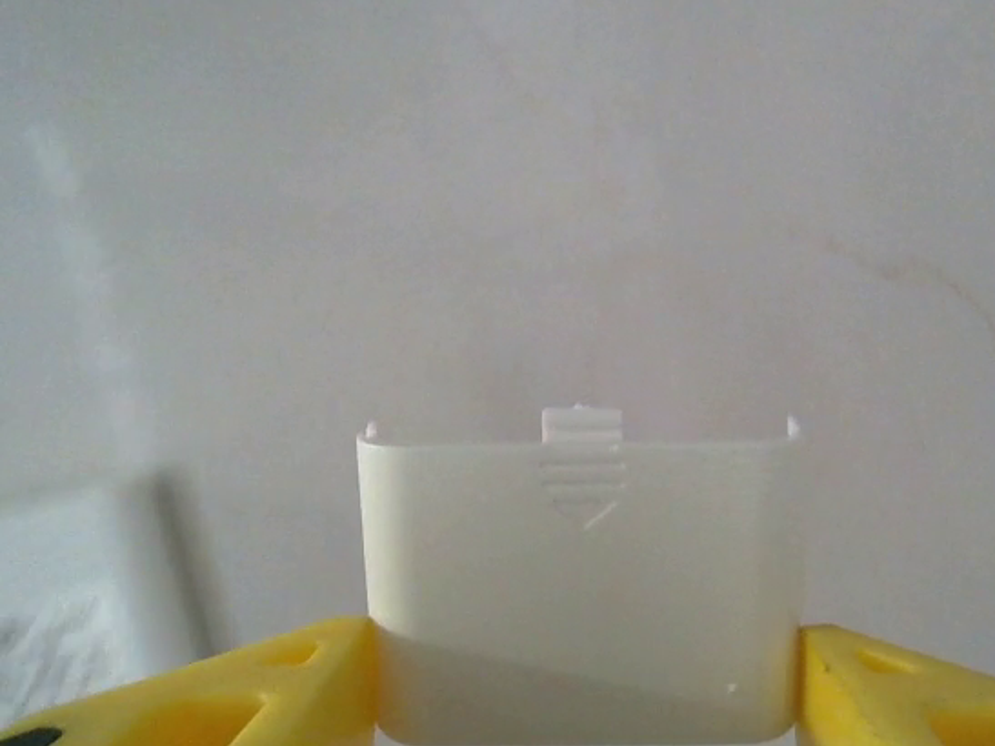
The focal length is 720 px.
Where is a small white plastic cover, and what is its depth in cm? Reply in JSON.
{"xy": [579, 590], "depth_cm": 8.3}
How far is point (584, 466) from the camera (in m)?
0.081
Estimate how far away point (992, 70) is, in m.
0.207
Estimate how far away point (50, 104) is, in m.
0.178
